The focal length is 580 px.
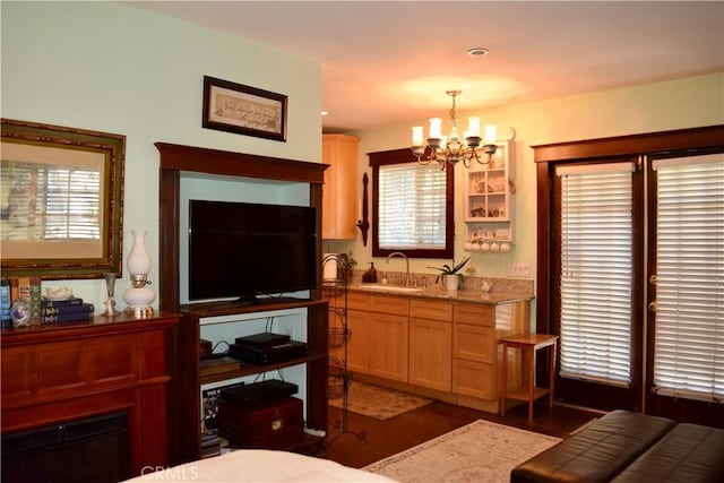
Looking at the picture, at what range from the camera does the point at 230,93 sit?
3.51 m

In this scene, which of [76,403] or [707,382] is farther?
[707,382]

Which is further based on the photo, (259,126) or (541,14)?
(259,126)

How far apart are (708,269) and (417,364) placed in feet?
7.95

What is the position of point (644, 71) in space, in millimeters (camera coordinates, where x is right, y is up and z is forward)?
(2065, 1241, 4211)

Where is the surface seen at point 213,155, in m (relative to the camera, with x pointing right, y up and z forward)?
(-0.85, 0.49, 3.31)

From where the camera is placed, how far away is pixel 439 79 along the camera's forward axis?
4406 mm

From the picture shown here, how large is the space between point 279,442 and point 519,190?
10.1 feet

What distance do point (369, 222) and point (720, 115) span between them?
340 cm

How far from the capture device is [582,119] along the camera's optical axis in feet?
16.0

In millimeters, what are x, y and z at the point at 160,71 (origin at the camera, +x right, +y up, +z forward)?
(-1123, 944, 3201)

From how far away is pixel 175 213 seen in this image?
10.4 ft

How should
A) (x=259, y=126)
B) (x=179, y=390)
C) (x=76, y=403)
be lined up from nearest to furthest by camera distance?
(x=76, y=403), (x=179, y=390), (x=259, y=126)

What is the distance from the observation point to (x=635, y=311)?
4.62 m

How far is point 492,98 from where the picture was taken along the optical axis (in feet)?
16.5

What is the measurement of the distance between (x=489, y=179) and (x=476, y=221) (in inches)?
15.9

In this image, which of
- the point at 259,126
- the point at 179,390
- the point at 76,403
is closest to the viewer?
the point at 76,403

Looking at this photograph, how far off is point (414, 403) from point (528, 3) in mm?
3343

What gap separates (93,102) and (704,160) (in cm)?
415

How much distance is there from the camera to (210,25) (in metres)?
3.35

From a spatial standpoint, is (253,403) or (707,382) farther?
(707,382)

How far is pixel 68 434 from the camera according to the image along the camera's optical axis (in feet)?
8.34

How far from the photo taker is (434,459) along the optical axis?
3.70 m
